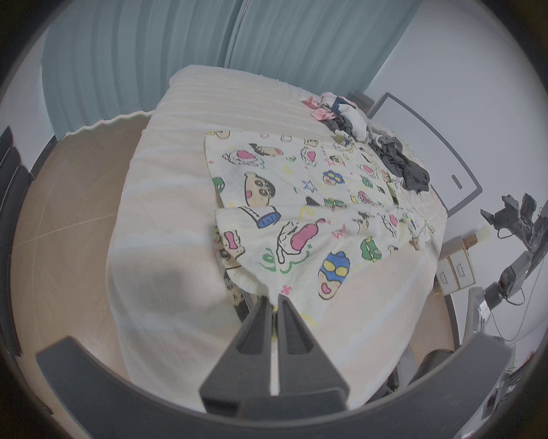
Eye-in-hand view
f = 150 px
What depth would a depth sensor at the camera report for pixel (x=235, y=320)?
[A] 20.5 centimeters
[B] 39.5 centimeters
[C] 5.6 centimeters
[D] 10.7 centimeters
Answer: D
Distance of pixel (x=368, y=111) from the lens?
[A] 141.2 centimeters
[B] 77.3 centimeters
Answer: A
Out of pixel (x=179, y=117) and pixel (x=215, y=292), which one is the farther away?
[A] pixel (x=179, y=117)
[B] pixel (x=215, y=292)
Answer: A
If you stretched a string from pixel (x=215, y=292) straight to pixel (x=235, y=320), how long would it be?
[A] 4.5 centimeters
[B] 2.9 centimeters
Answer: B
